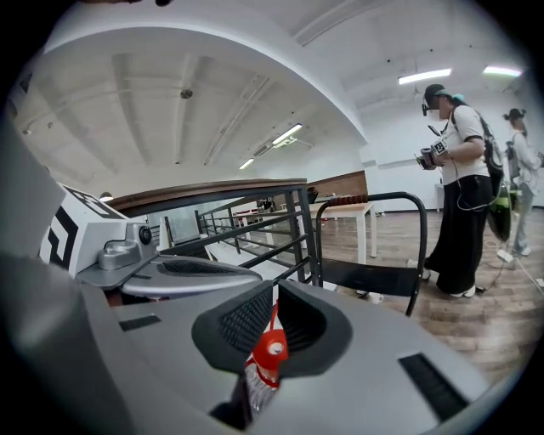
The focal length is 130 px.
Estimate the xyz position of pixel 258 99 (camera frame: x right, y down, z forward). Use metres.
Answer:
(-0.365, -2.837, 2.426)

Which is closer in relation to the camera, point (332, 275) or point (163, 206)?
point (163, 206)

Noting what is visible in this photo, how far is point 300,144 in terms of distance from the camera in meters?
4.653

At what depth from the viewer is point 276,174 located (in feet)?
19.553

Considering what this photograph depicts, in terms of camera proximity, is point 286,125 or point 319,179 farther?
point 319,179

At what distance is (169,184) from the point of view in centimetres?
454.8

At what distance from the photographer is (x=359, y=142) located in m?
2.749

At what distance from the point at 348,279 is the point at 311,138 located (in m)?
5.051

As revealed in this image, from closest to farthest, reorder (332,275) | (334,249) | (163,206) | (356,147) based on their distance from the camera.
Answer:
(163,206) → (332,275) → (334,249) → (356,147)

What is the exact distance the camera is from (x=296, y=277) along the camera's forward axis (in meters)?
1.180

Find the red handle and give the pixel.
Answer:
(270,347)

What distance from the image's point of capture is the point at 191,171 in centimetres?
507.3

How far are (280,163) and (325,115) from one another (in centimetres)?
285.1

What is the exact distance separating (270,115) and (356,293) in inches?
168.55

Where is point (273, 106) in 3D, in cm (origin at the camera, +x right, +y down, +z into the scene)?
(-2.2, -291.8, 274.0)

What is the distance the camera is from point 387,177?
2.818 metres

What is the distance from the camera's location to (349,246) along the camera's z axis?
183.4 centimetres

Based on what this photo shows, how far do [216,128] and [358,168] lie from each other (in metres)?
4.613
